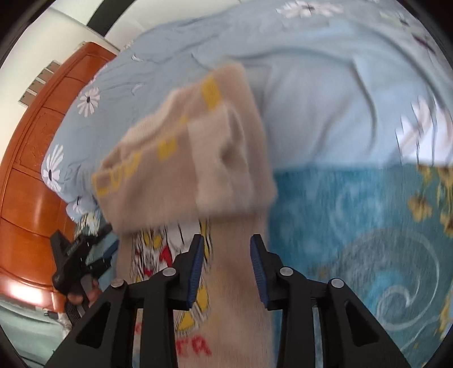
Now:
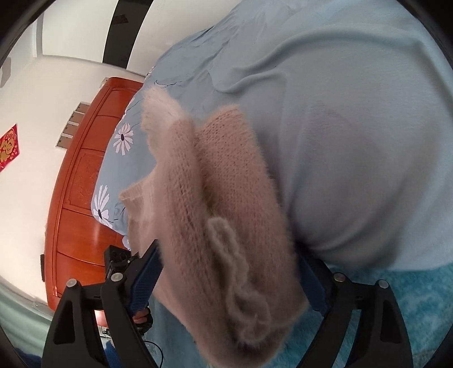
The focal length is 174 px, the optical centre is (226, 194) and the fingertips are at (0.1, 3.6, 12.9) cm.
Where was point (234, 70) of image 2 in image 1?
[226, 55]
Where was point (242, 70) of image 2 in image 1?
[234, 57]
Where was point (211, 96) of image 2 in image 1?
[197, 72]
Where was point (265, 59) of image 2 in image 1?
[256, 54]
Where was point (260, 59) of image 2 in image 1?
[252, 53]
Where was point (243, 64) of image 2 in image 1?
[236, 53]
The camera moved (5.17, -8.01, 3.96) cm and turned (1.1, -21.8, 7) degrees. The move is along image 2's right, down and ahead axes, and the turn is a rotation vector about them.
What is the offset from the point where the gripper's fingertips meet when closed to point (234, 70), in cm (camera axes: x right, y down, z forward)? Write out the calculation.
Same point in image 1: (226, 55)
Lens distortion: too large to triangulate
Depth ≈ 19.7 cm
Right of the camera ≈ 1.1 cm
Down from the camera ≈ -17.3 cm
Offset = (right, down, depth) - fingertips = (1.1, -17.3, 19.7) - (0.1, 3.6, 12.9) = (1.0, -20.9, 6.8) cm
Between the fingers? no
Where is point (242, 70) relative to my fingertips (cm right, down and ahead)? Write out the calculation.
Same point in image 1: (234, 57)
Lens distortion: too large to triangulate
Depth ≈ 17.6 cm
Right of the camera ≈ 2.1 cm
Down from the camera ≈ -15.3 cm
Offset = (right, down, depth) - fingertips = (2.1, -15.3, 17.6) - (0.1, 3.6, 12.9) = (2.0, -18.9, 4.7) cm
Between the fingers? no
